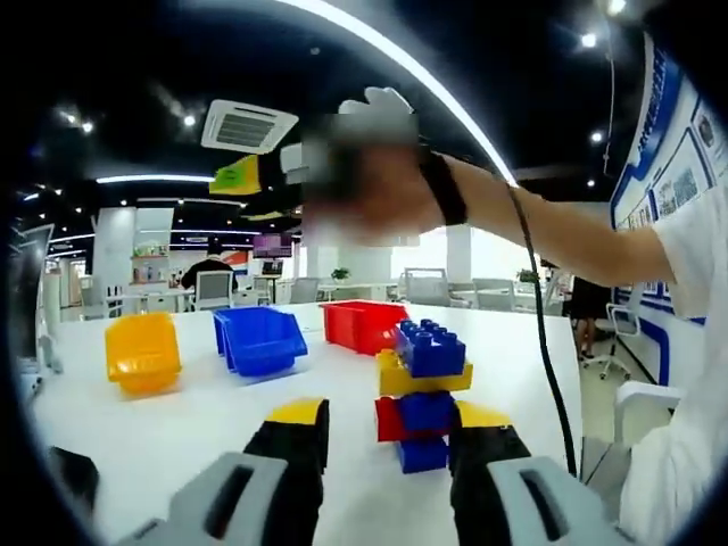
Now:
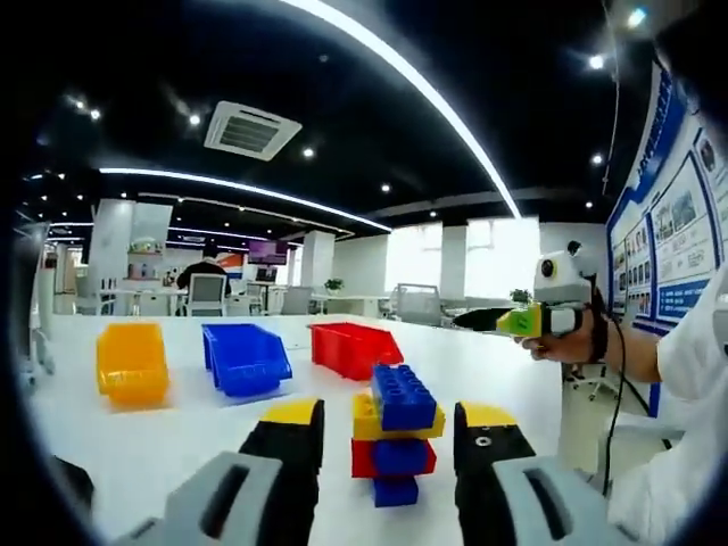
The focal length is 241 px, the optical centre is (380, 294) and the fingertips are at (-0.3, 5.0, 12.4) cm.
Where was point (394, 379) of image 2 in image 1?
[419, 327]
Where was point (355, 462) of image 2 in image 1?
[381, 424]
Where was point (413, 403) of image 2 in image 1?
[441, 345]
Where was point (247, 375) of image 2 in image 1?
[262, 355]
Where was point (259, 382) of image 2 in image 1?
[274, 361]
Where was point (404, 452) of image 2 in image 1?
[432, 406]
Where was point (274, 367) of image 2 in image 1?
[289, 345]
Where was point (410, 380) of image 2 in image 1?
[435, 328]
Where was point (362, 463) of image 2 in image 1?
[388, 425]
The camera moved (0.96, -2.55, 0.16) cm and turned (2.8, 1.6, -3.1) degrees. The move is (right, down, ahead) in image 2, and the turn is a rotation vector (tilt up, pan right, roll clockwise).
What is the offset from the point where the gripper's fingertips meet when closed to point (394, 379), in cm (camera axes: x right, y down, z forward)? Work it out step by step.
Same point in image 1: (419, 327)
Lens distortion: too large to triangulate
Depth: about 16.0 cm
Right of the camera: about 0.9 cm
Down from the camera: about 5.9 cm
From the fingertips = (right, down, depth) - fingertips = (0.9, 5.9, 16.0) - (-0.3, 5.0, 12.4) = (1.2, 0.9, 3.6) cm
Between the fingers? no
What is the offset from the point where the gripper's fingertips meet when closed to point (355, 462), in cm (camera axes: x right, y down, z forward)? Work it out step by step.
Same point in image 1: (381, 424)
Lens distortion: too large to triangulate
Depth: about 14.2 cm
Right of the camera: about -1.8 cm
Down from the camera: about 12.1 cm
From the fingertips = (right, down, depth) - fingertips = (-1.8, 12.1, 14.2) - (-0.3, 5.0, 12.4) = (-1.5, 7.1, 1.8) cm
Between the fingers? no
